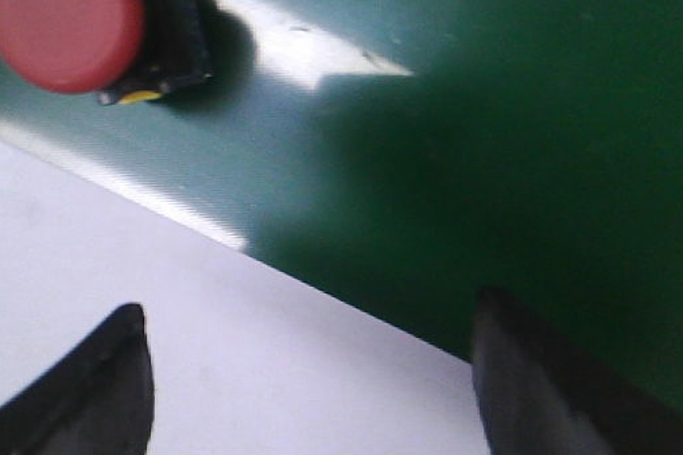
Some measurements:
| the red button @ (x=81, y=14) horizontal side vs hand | left |
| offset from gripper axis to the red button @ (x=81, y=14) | left: 0.057 metres, up: 0.049 metres |
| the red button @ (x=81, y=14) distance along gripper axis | 0.064 metres |
